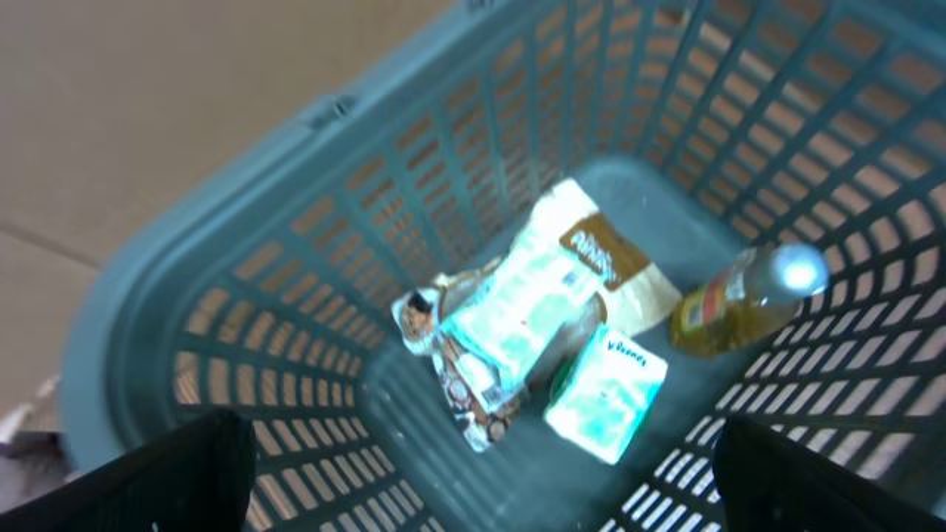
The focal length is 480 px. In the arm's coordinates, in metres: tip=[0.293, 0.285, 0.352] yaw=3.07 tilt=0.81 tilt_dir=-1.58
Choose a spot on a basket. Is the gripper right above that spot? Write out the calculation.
Basket: pixel (736, 117)
Spot straight below the gripper: (498, 441)
Error right in the picture: about 0.182 m
Error up in the picture: about 0.228 m
Picture right, in the arm's axes = (cos(yaw), sin(yaw)) = (cos(3.07), sin(3.07)) = (-0.997, 0.072)
Picture up, in the arm's axes = (-sin(yaw), cos(yaw)) = (-0.072, -0.997)
Move = error right * picture right + error up * picture up = 0.182 * (-0.997, 0.072) + 0.228 * (-0.072, -0.997) = (-0.198, -0.214) m
New position = tip + move = (0.293, 0.285) + (-0.198, -0.214) = (0.095, 0.071) m
Distance to move = sqrt((-0.198)^2 + (-0.214)^2) = 0.292 m
Lined up (within 0.02 m)? 0.292 >= 0.02, so no
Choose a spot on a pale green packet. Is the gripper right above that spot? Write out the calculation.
Pale green packet: pixel (599, 407)
Spot straight below the gripper: (498, 441)
Error right in the picture: about 0.066 m
Error up in the picture: about 0.020 m
Picture right, in the arm's axes = (cos(yaw), sin(yaw)) = (cos(3.07), sin(3.07)) = (-0.997, 0.072)
Picture up, in the arm's axes = (-sin(yaw), cos(yaw)) = (-0.072, -0.997)
Move = error right * picture right + error up * picture up = 0.066 * (-0.997, 0.072) + 0.020 * (-0.072, -0.997) = (-0.067, -0.015) m
New position = tip + move = (0.293, 0.285) + (-0.067, -0.015) = (0.226, 0.270) m
Distance to move = sqrt((-0.067)^2 + (-0.015)^2) = 0.069 m
Lined up (within 0.02 m)? 0.069 >= 0.02, so no
